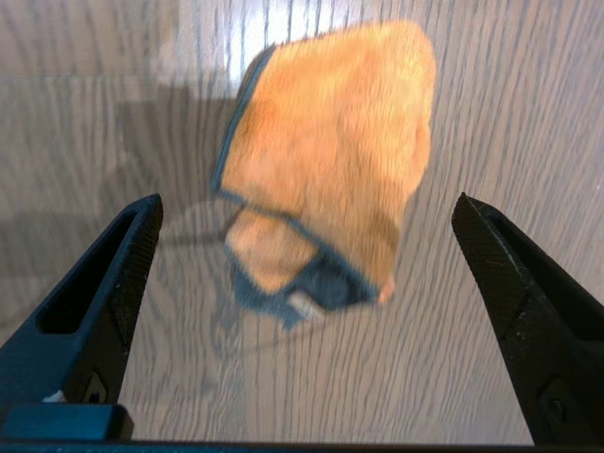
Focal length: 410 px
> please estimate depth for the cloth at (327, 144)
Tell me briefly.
Maybe 20 centimeters.
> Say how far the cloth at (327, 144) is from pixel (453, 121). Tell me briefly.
Around 8 centimeters, point to point.
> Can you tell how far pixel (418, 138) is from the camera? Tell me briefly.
Maybe 22 centimeters.
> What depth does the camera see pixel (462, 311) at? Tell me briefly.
I'd estimate 30 centimeters.
